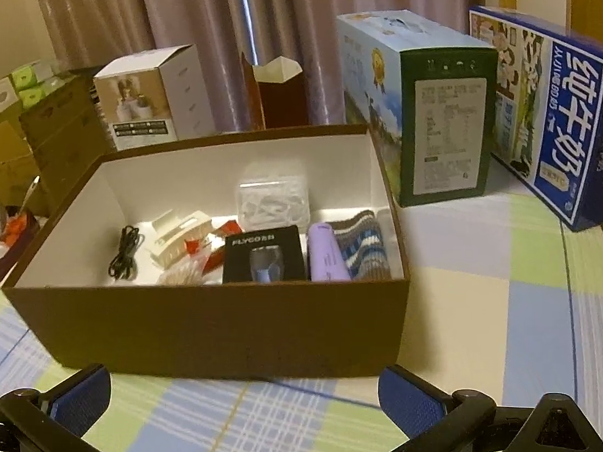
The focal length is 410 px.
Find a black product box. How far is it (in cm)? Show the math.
Pixel: (268, 254)
Edges: (225, 257), (302, 252)
Size in pixels = sqrt((302 - 225)^2 + (257 - 252)^2) = 77 px
Actual size: about 7.7 cm
Distance from the camera = focal length * actual size / size in pixels = 410 * 7.7 / 77 = 41.0 cm
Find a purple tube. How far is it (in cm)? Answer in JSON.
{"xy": [326, 259], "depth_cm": 39.0}
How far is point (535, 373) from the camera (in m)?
0.289
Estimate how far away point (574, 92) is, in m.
0.317
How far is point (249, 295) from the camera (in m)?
0.278
